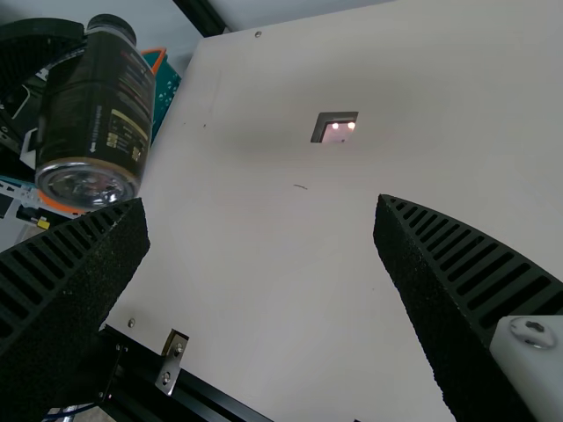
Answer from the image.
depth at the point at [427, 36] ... 0.471m
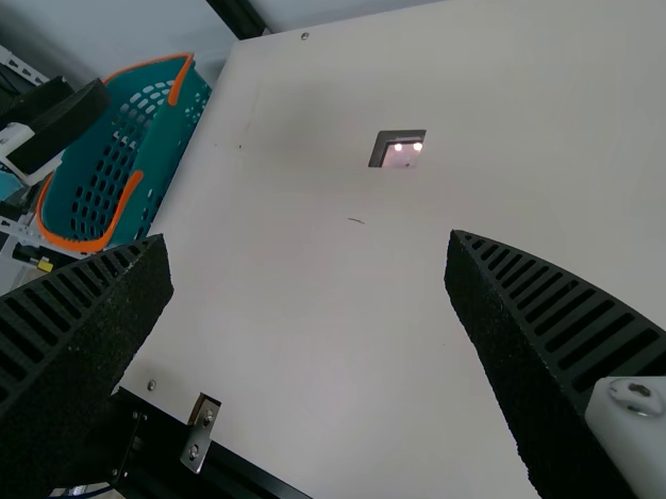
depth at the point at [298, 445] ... 0.419m
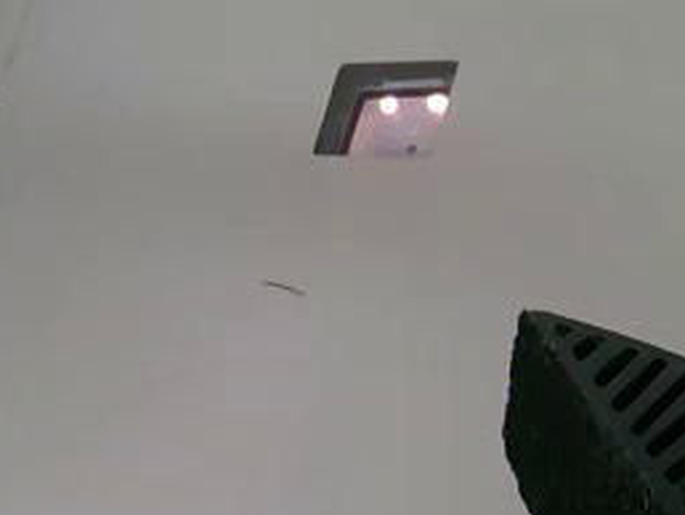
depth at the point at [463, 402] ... 0.423m
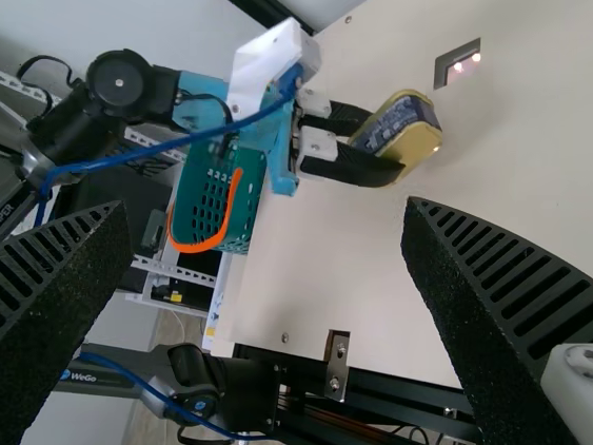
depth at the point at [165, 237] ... 1.340m
